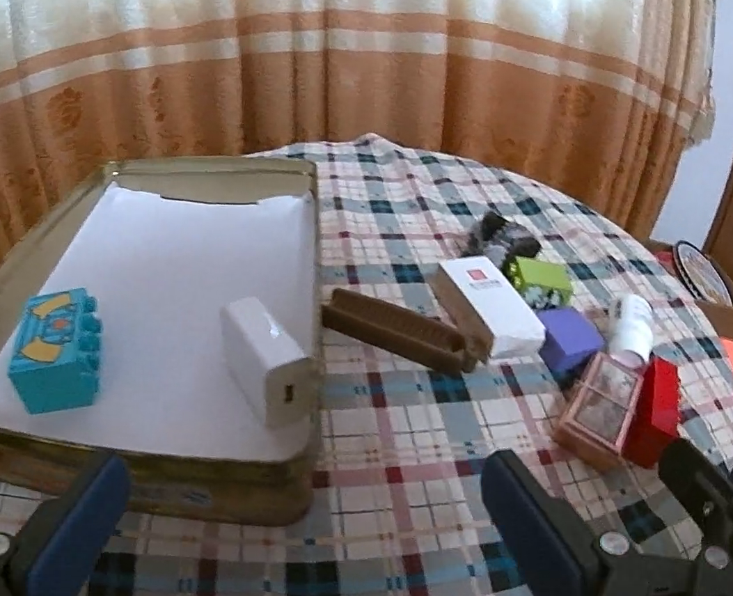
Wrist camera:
Query: I want the one farther from the camera, the teal toy block seen at (56, 355) or the brown case seen at (397, 331).
Result: The brown case
Query: For this image, is the white box seen at (491, 306) less than 6 inches away from the camera? (yes/no)
Result: No
Query: What's the depth of the curtain seen at (282, 31) in this frame? A rough figure will do.
Result: 21 inches
